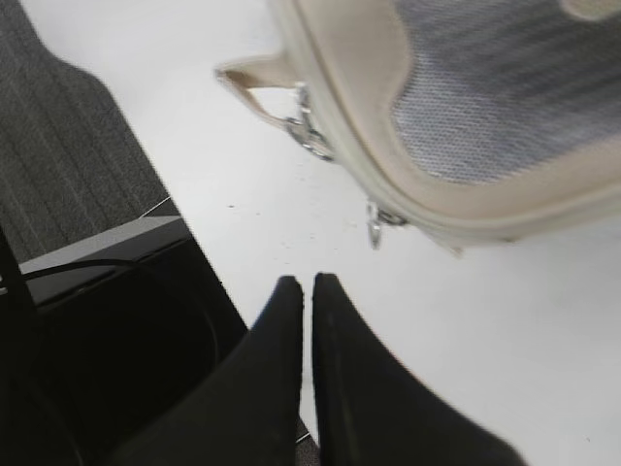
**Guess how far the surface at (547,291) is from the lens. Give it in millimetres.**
262

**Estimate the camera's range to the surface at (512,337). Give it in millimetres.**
265

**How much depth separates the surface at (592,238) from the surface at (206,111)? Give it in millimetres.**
45

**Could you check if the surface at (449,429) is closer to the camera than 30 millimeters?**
nope

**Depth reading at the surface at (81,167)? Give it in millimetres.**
1180

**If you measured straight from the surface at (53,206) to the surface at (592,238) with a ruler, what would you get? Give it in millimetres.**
1233

